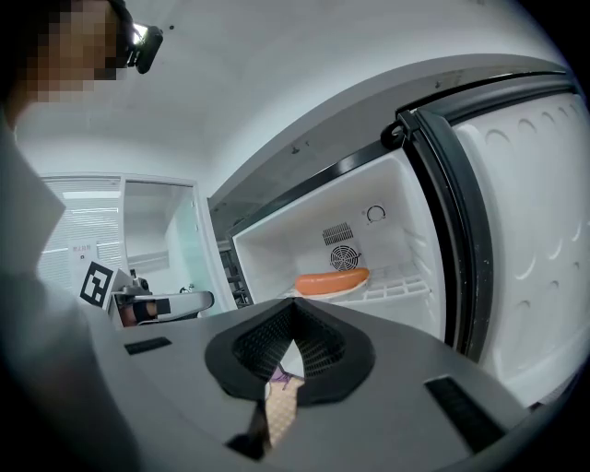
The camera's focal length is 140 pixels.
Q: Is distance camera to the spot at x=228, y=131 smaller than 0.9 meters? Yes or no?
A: No
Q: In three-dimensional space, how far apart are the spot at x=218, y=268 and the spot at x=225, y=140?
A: Approx. 1.60 meters
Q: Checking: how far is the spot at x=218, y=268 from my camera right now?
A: Approx. 1.45 meters
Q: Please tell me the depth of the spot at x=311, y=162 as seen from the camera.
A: Approx. 2.85 meters
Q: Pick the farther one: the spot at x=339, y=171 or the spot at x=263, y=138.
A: The spot at x=263, y=138
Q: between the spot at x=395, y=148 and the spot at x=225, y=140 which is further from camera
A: The spot at x=225, y=140
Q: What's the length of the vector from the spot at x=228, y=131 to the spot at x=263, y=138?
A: Approx. 0.77 meters
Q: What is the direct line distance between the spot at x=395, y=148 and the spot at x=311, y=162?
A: Approx. 3.10 meters
